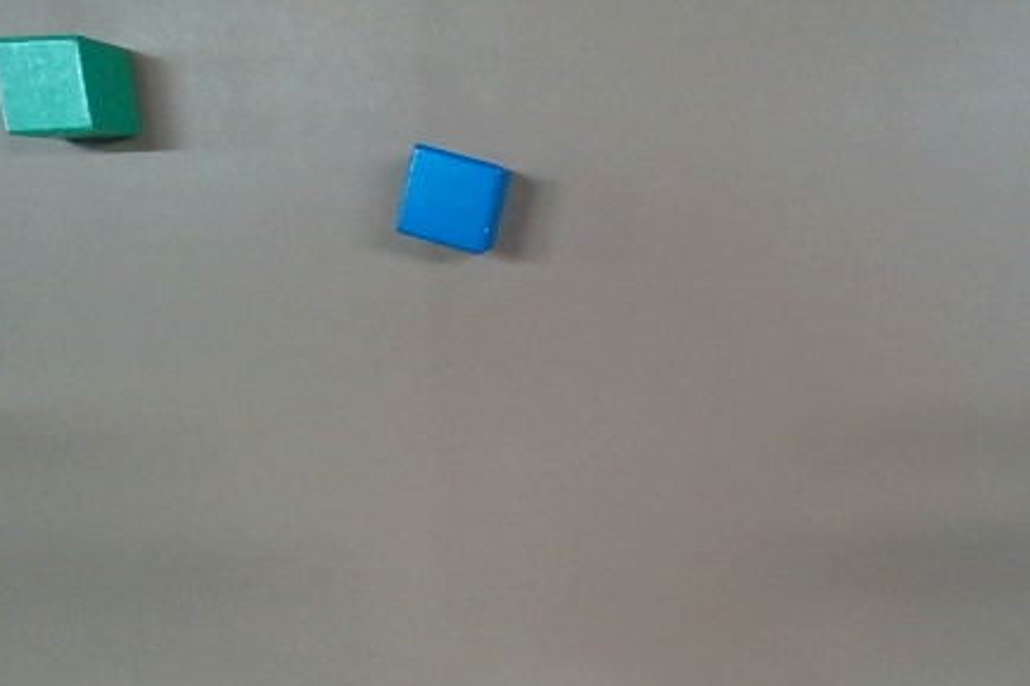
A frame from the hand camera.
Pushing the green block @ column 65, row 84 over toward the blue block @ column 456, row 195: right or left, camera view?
Right
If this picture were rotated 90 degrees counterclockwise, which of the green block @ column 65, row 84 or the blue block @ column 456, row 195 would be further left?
The green block
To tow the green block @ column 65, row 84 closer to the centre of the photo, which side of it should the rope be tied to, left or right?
Right
